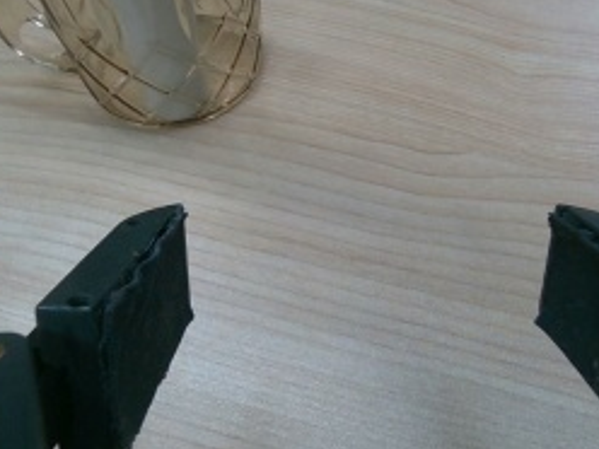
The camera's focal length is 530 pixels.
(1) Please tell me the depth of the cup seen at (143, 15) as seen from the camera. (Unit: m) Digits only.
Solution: 0.159
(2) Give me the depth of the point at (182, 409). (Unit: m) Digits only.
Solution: 0.140
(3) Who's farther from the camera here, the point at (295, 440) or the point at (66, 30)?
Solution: point at (66, 30)
